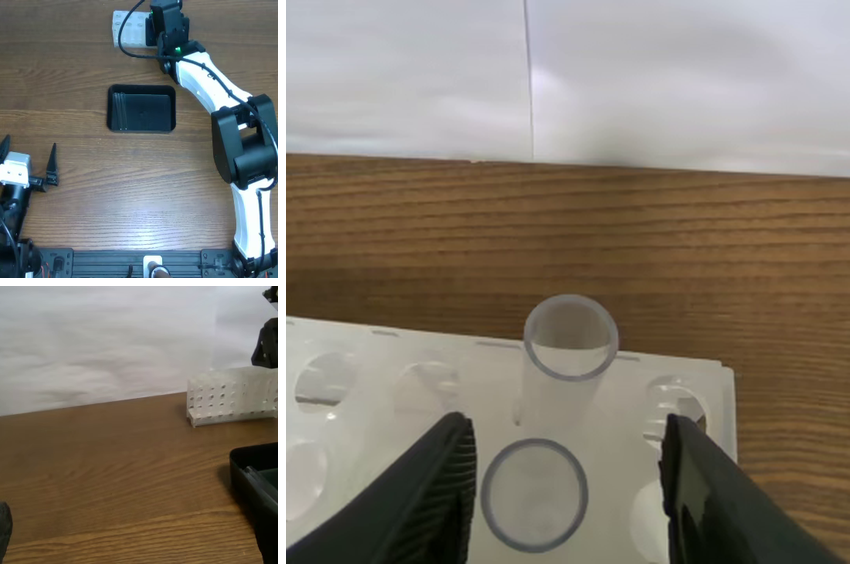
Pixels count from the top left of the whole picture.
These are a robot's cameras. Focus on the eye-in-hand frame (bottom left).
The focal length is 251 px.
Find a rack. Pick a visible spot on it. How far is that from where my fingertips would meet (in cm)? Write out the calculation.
Where the fingertips would meet: pixel (131, 518), depth ≈ 9.6 cm
Rack: pixel (238, 398), depth ≈ 47.5 cm
Ahead = object depth - fingertip depth = 47.5 - 9.6 = 37.9 cm
Right of the fingertips ≈ 20.4 cm
Down from the fingertips ≈ -8.8 cm
Distance = √(ahead² + right² + down²) = √(37.9² + 20.4² + (-8.8)²) = 43.9 cm
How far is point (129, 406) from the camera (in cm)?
60.9
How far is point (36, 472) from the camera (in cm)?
41.4
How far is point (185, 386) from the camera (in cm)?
65.3
